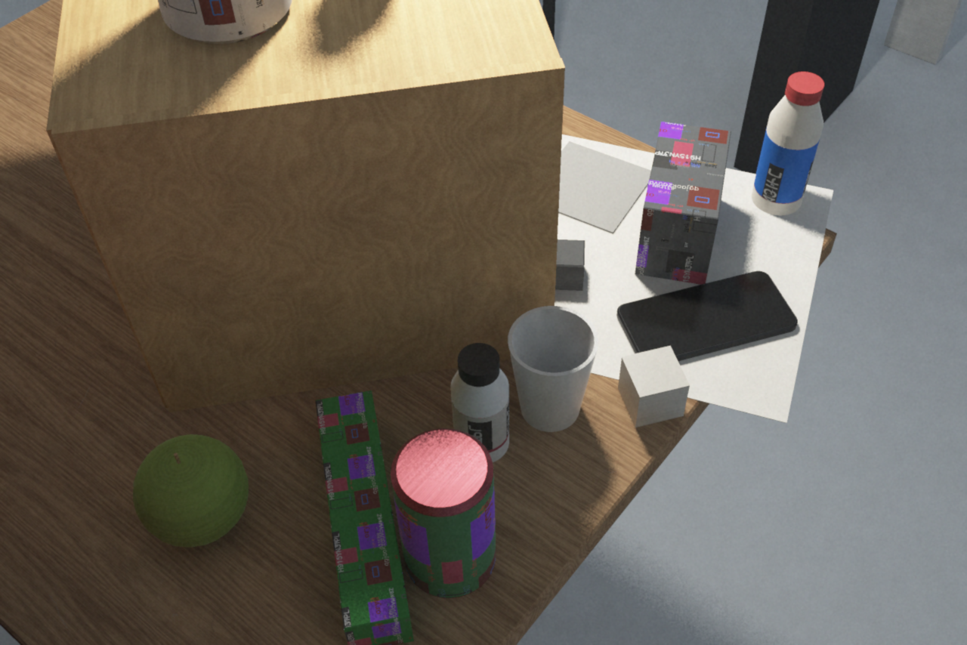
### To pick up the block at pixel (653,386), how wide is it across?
roughly 5.5 cm

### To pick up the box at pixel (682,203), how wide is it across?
roughly 6.1 cm

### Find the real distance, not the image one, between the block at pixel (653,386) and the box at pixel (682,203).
roughly 16.7 cm

